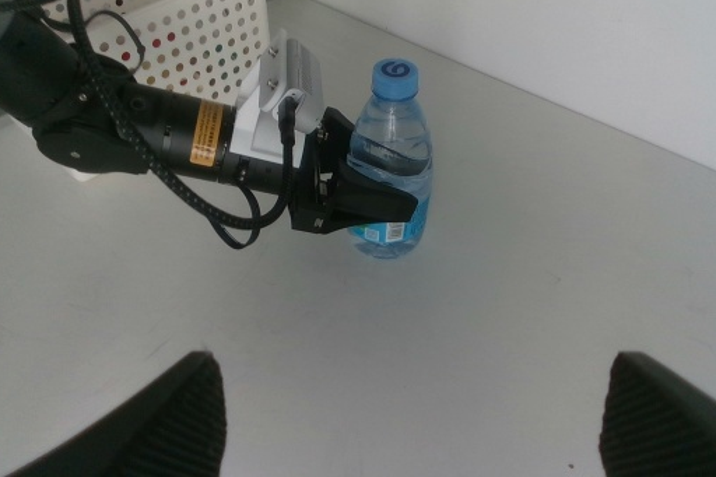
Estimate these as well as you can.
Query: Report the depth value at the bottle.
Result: Approx. 0.436 m.
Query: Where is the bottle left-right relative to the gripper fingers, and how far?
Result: 0.003 m left.
